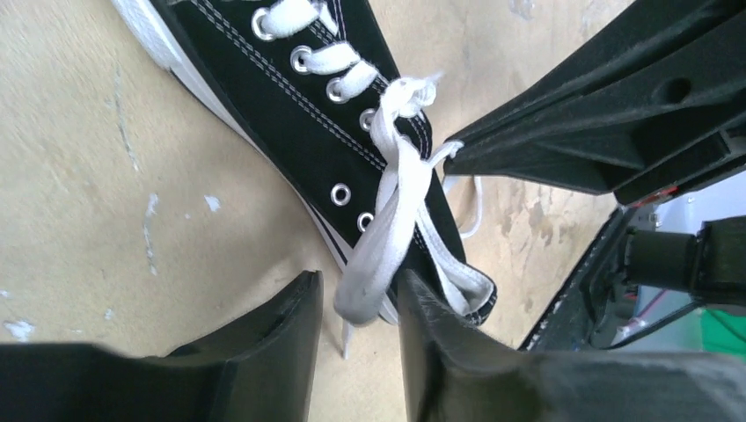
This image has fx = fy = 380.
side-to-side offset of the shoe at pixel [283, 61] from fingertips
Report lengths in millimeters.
26 to the left

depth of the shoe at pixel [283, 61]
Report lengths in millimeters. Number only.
133

